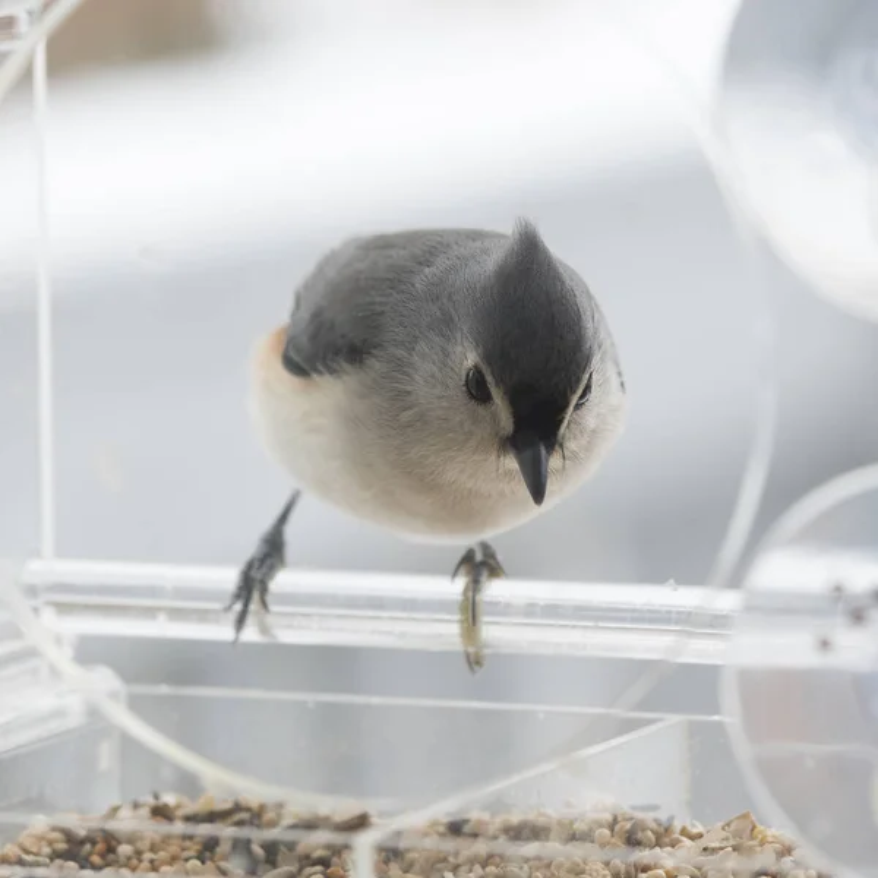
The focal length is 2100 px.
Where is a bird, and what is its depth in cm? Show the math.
Pixel: (433, 394)
Edges: (231, 596), (591, 293)
Size in pixels = √((591 − 231)² + (596 − 293)²) = 471 px
True size ≈ 8.3 cm
Depth = focal length × true size / size in pixels = 2100 × 8.3 / 471 = 37.0 cm
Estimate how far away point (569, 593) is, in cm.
36.5
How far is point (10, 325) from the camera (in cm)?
39.9
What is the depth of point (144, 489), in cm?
41.8
